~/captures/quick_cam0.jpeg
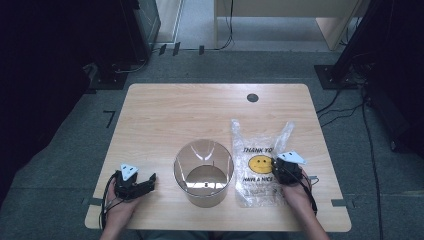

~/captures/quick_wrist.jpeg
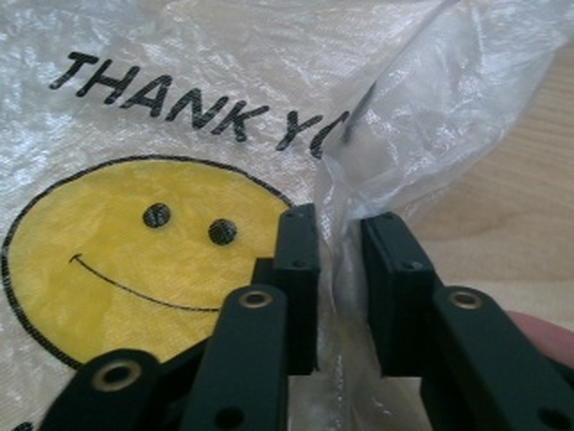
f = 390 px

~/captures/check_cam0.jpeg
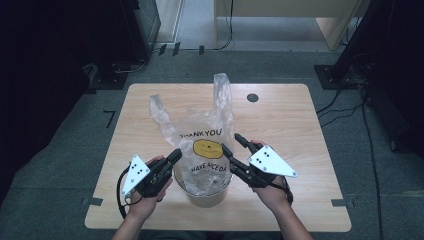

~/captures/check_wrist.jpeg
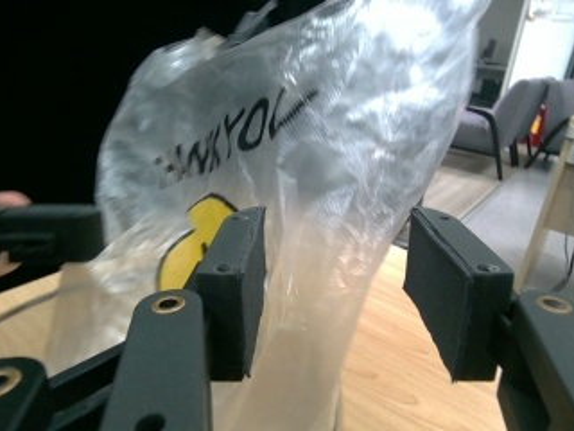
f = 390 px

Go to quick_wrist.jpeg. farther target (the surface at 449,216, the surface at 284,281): The surface at 449,216.
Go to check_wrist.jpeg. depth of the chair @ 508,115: 302.5 centimetres.
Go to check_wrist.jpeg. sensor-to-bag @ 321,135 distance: 12.6 centimetres.
